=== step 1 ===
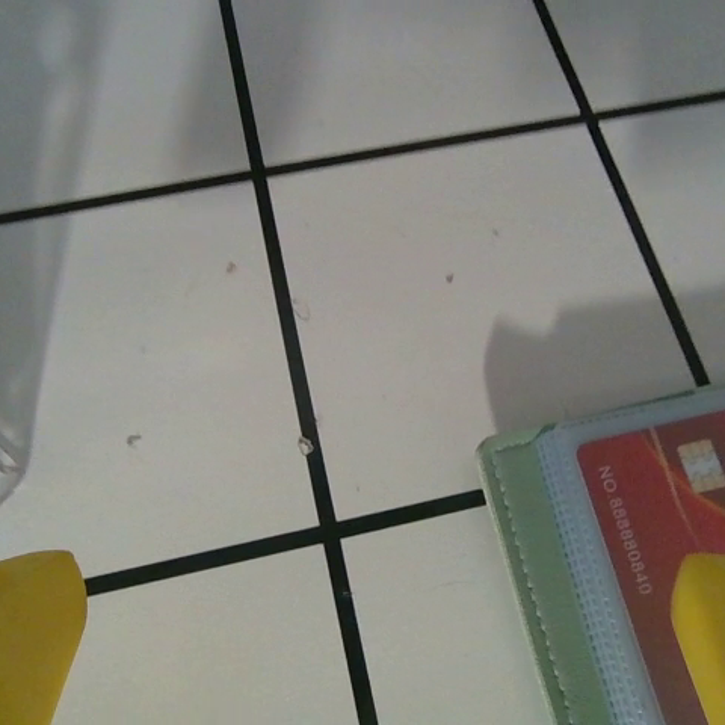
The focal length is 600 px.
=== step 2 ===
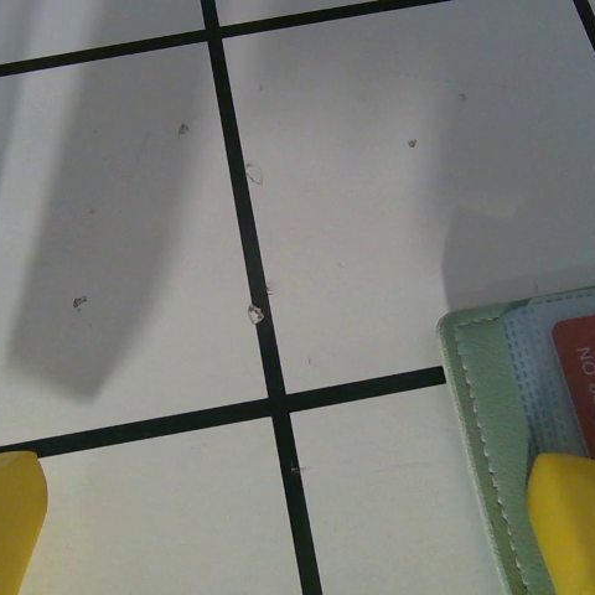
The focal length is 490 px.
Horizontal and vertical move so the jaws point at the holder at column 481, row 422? Right 4.1 centimetres / up 0.5 centimetres
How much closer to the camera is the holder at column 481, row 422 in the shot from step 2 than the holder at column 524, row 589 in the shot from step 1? 2.9 centimetres
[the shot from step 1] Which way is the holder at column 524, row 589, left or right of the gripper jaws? Right
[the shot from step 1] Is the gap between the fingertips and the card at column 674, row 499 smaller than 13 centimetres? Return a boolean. True
